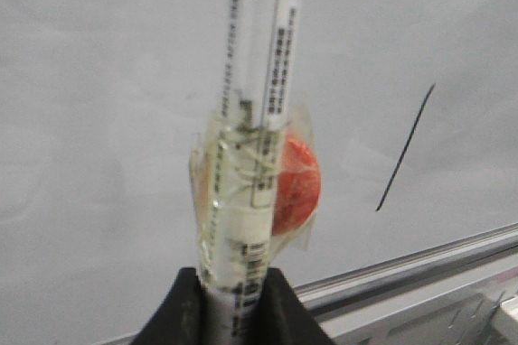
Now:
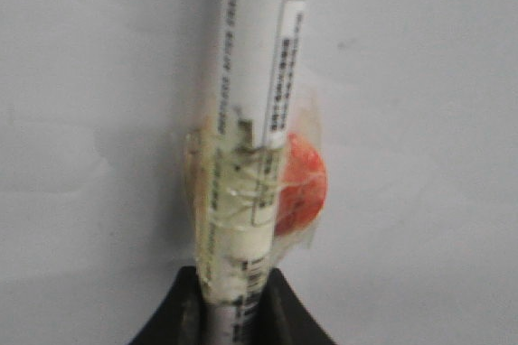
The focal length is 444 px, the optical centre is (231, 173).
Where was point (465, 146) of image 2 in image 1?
hidden
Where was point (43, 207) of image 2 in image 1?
out of view
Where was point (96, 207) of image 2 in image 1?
[26, 220]
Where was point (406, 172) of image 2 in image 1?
hidden
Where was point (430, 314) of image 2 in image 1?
[279, 257]
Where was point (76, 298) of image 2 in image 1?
[12, 299]
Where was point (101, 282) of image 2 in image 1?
[33, 281]
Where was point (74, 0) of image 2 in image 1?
[3, 72]
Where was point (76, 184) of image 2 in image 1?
[9, 204]
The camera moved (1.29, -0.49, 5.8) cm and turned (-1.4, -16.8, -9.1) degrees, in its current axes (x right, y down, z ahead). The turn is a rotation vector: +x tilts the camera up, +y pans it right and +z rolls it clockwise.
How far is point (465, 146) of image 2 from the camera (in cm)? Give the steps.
In image 1: hidden, so can't triangulate
Depth ≈ 13.5 cm
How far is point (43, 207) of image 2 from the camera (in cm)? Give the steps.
In image 1: out of view, so can't triangulate
Depth ≈ 13.3 cm
